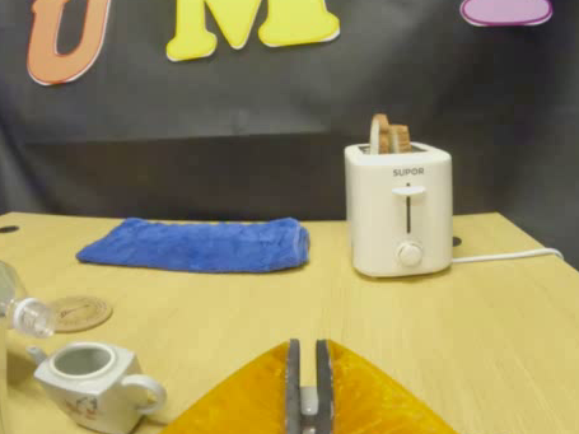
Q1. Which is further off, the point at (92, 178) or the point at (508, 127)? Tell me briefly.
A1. My answer is the point at (92, 178).

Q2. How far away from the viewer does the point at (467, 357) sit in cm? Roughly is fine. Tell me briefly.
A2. Its depth is about 30cm.

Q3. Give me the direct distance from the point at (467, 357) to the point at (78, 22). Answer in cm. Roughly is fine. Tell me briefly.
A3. Approximately 106cm.

